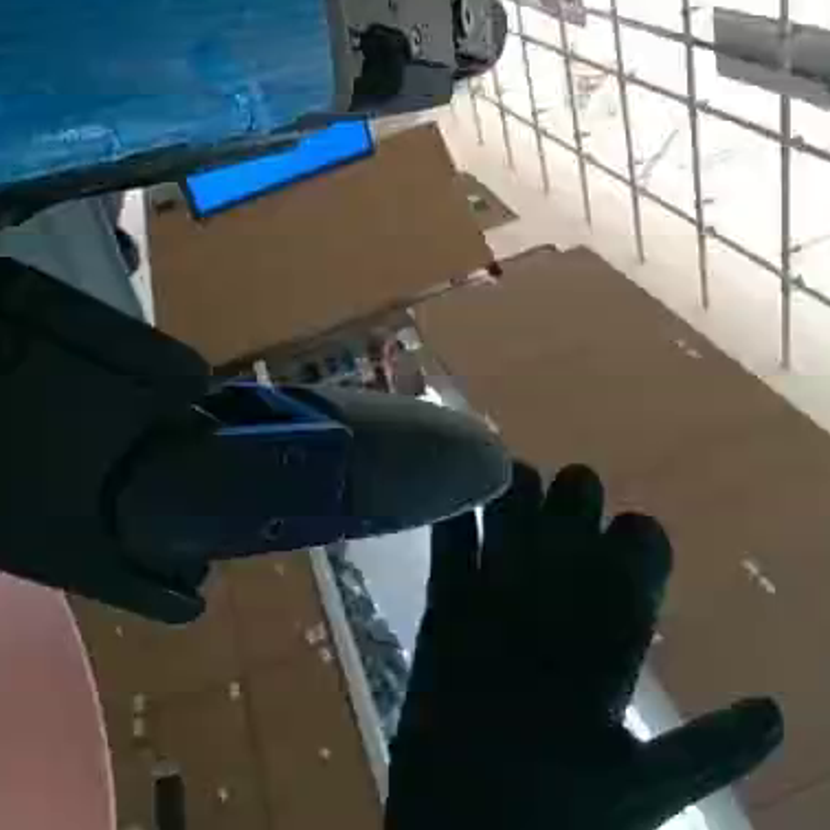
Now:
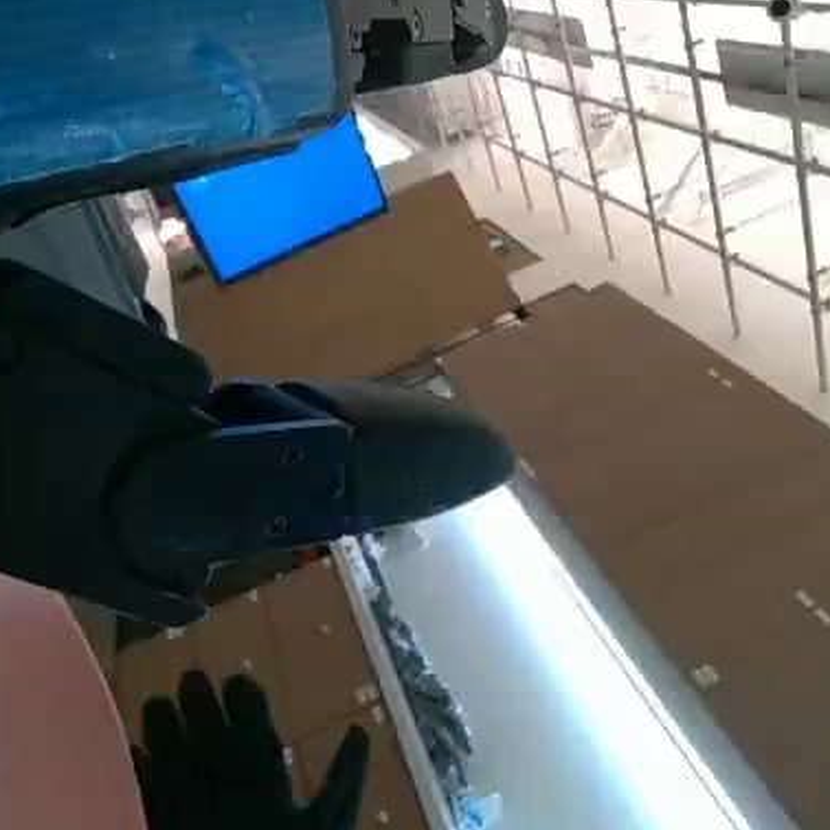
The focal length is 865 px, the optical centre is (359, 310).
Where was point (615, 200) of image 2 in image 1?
[597, 163]
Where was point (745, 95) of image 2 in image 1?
[737, 66]
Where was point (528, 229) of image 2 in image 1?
[507, 186]
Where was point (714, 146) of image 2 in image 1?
[701, 115]
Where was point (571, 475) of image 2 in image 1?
[534, 433]
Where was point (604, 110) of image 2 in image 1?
[594, 71]
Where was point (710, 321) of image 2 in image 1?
[680, 291]
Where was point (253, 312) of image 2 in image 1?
[226, 250]
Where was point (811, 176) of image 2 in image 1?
[794, 153]
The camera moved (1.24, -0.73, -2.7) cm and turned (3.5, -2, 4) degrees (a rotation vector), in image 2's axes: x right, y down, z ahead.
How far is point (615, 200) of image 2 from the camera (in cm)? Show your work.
Same point in image 1: (597, 163)
Lens distortion: small
With the camera's turn undone = (597, 163) rotated by (-3.5, 2, -4) degrees = (618, 198)
Disparity in x = 618 - 615 = 3 px, too small to triangulate
Depth by eye ~ 476.5 cm
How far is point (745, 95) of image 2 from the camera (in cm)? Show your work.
Same point in image 1: (737, 66)
Lens distortion: small
With the camera's turn undone = (737, 66) rotated by (-3.5, 2, -4) degrees = (751, 92)
Disparity in x = 751 - 745 = 6 px, too small to triangulate
Depth by eye ~ 364.7 cm
